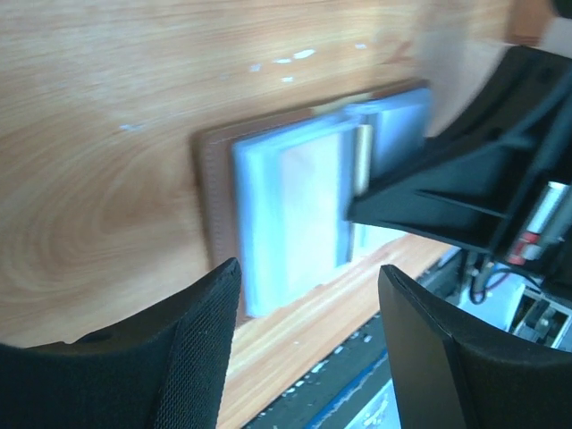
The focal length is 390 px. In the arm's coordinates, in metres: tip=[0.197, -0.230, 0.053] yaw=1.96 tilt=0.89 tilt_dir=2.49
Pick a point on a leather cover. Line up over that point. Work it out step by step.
Leather cover: at (216, 140)
Where the gripper would land: (251, 233)
Gap right in the image ~ -0.009 m
Gap up in the image ~ 0.043 m
Image right, in the arm's axes = (cos(yaw), sin(yaw)) = (cos(1.96), sin(1.96)) = (-0.379, 0.925)
Image up, in the arm's axes = (-sin(yaw), cos(yaw)) = (-0.925, -0.379)
Move = gap right * image right + gap up * image up = -0.009 * (-0.379, 0.925) + 0.043 * (-0.925, -0.379) = (-0.036, -0.025) m
New position = tip + move = (0.197, -0.230) + (-0.036, -0.025) = (0.161, -0.255) m
Length of the move = sqrt((-0.036)**2 + (-0.025)**2) = 0.044 m
Lined up before the move (within 0.02 m)? 0.044 >= 0.02, so no
